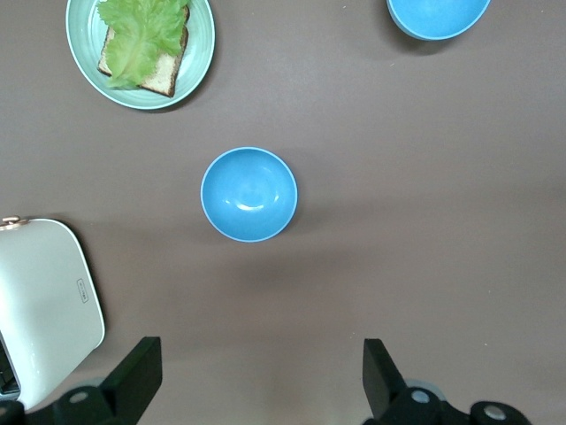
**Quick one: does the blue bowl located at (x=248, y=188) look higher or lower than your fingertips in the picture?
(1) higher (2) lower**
1

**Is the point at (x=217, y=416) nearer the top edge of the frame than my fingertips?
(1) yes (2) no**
2

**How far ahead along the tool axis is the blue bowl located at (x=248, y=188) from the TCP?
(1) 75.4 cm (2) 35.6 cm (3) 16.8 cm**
2

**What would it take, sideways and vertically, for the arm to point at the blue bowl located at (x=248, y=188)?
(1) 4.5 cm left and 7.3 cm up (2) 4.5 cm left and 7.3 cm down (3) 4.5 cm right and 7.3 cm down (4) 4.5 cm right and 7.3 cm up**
1

